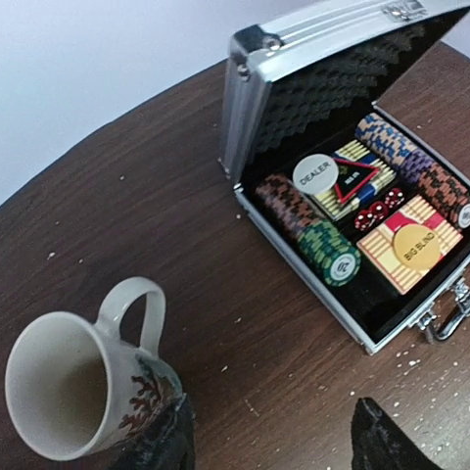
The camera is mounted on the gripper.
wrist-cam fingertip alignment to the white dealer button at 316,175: 44 mm to the right and 16 mm up
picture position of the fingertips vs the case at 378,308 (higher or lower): Lower
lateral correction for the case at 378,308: 95 mm to the right
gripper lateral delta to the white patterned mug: 164 mm to the left
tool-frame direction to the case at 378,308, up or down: Down
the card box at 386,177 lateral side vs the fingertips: Right
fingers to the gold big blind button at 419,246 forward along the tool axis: 197 mm
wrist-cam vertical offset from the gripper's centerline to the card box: 16 mm up
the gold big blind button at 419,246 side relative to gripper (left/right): Right
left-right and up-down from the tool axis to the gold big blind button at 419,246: 137 mm to the right and 32 mm down
